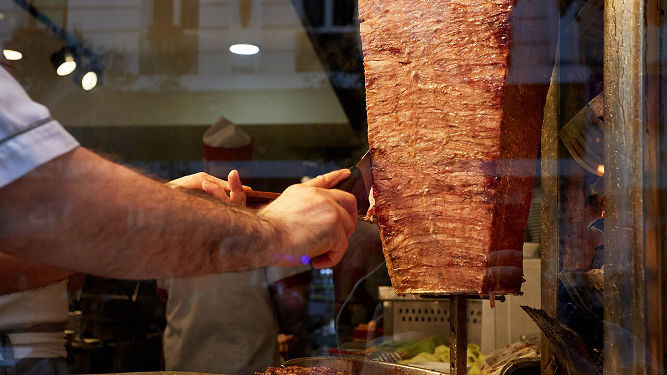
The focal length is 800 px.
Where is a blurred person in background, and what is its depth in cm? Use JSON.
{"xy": [230, 299], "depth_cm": 292.0}
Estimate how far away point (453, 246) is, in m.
1.719
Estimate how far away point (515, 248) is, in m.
1.750
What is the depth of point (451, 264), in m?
1.726
